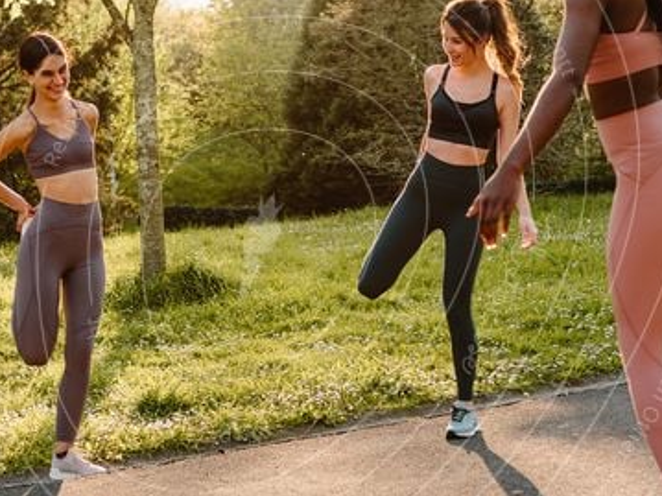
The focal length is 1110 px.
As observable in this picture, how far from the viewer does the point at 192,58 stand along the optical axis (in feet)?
56.1

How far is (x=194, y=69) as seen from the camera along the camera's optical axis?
16506 millimetres

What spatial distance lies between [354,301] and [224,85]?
7.38m

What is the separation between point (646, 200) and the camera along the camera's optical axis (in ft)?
12.2

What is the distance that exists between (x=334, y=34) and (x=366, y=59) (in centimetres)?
83

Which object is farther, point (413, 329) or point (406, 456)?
point (413, 329)

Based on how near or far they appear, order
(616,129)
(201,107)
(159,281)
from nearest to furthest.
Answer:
(616,129)
(159,281)
(201,107)

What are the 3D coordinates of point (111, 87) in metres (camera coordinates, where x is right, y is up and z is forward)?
(-3.61, 2.63, 18.22)

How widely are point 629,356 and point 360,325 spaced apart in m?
5.51

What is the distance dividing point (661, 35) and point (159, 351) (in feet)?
17.6

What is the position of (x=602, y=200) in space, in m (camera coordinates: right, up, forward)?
(4.57, 0.80, 19.26)

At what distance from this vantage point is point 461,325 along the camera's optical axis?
594 centimetres

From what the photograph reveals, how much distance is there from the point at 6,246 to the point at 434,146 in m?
12.2

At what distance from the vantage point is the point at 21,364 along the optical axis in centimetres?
807

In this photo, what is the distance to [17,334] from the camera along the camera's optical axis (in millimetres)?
5373

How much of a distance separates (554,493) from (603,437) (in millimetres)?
1019

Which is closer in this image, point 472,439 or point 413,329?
point 472,439

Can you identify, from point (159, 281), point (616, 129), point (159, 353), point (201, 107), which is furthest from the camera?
point (201, 107)

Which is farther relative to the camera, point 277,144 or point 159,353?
point 277,144

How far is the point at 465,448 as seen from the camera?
5.64m

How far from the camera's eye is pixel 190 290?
993 centimetres

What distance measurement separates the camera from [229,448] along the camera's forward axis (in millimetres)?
5946

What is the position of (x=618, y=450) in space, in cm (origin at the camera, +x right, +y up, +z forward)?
(138, -98, 542)
